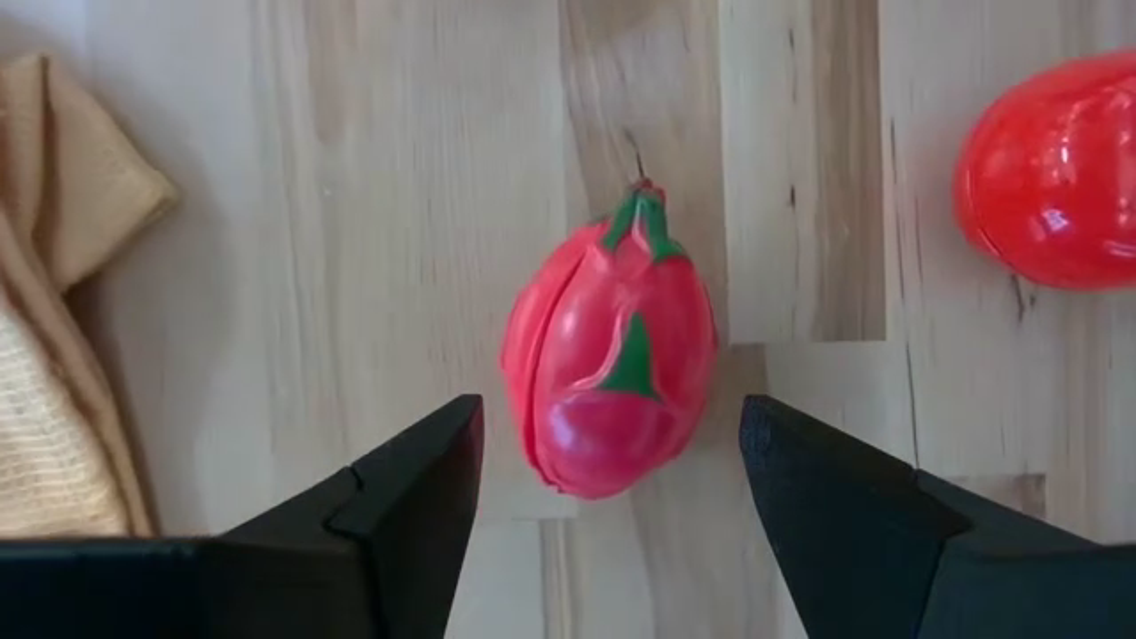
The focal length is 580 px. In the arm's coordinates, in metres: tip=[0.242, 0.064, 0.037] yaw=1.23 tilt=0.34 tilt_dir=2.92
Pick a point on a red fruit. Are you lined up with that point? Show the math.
Red fruit: pixel (606, 370)
Spot straight below the gripper: (624, 421)
Offset right in the picture: about -0.004 m
Offset up in the picture: about 0.010 m
Picture right, in the arm's axes = (cos(yaw), sin(yaw)) = (cos(1.23), sin(1.23)) = (0.334, 0.942)
Picture up, in the arm's axes = (-sin(yaw), cos(yaw)) = (-0.942, 0.334)
Move = offset right * picture right + offset up * picture up = -0.004 * (0.334, 0.942) + 0.010 * (-0.942, 0.334) = (-0.011, 0.000) m
Target = tip + move = (0.242, 0.064) + (-0.011, 0.000) = (0.231, 0.064) m
Distance to move = sqrt((-0.011)^2 + 0.000^2) = 0.011 m
Lined up (within 0.02 m)? 0.011 < 0.02, so yes
